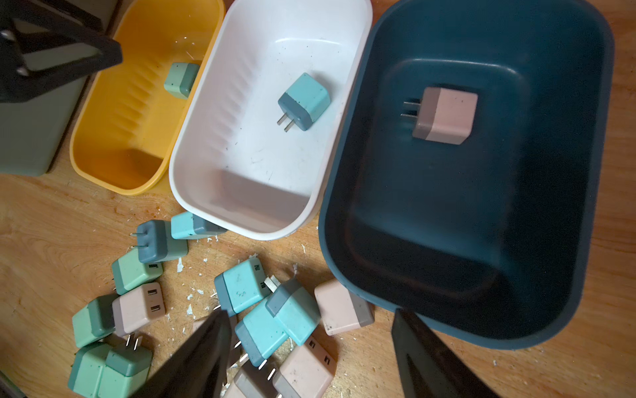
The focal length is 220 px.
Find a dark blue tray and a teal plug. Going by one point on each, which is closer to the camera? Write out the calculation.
Dark blue tray: at (455, 230), depth: about 20.8 cm
Teal plug: at (303, 102), depth: about 24.3 cm
Compare the depths: 20.8 < 24.3
Answer: dark blue tray
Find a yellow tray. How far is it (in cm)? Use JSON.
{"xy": [129, 123], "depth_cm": 32.9}
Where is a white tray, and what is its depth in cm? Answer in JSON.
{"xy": [248, 171], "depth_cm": 27.8}
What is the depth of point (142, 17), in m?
0.316
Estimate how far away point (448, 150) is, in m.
0.223
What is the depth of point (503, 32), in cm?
19.8
